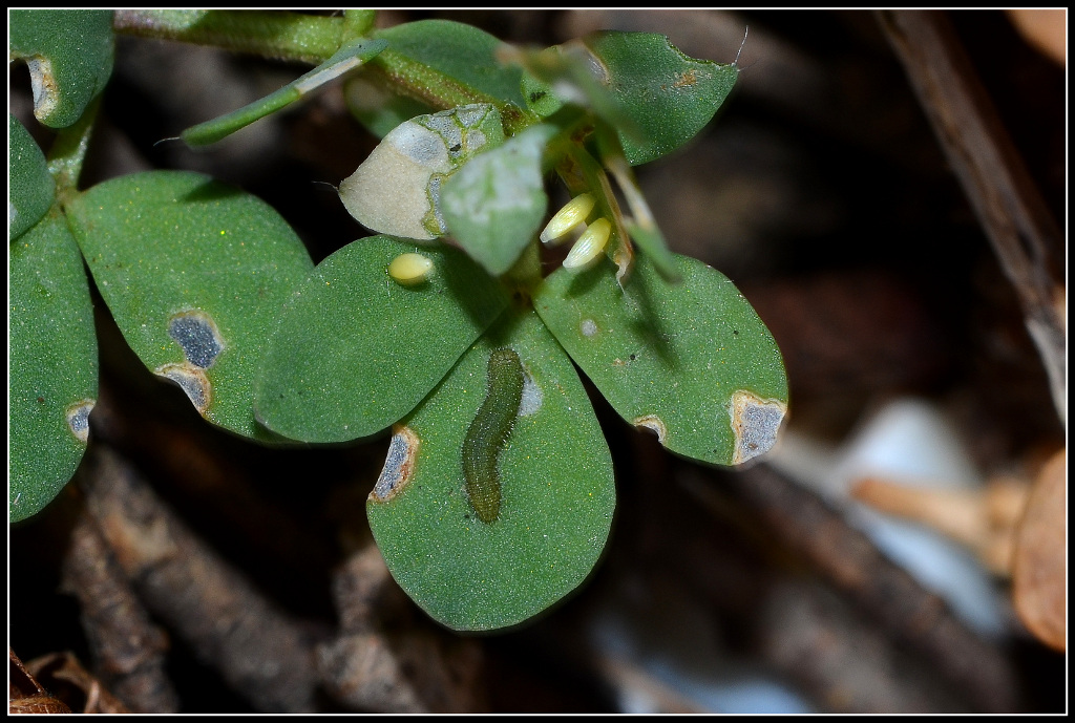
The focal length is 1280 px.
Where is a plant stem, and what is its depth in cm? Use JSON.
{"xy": [310, 48], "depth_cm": 3.9}
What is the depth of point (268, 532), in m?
0.05
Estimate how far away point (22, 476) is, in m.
0.04
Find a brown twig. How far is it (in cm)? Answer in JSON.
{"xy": [991, 178], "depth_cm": 4.7}
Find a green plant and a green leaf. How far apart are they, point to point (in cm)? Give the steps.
Green plant: pixel (401, 290), depth ≈ 3.6 cm
Green leaf: pixel (528, 482), depth ≈ 3.7 cm
Gap across the image ≈ 0.7 cm
Depth gap = 3.7 − 3.6 = 0.1 cm
Straight-line distance = √(gap across the image² + depth gap²) = √(0.7² + 0.1²) = 0.7 cm
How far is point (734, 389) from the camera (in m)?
0.04
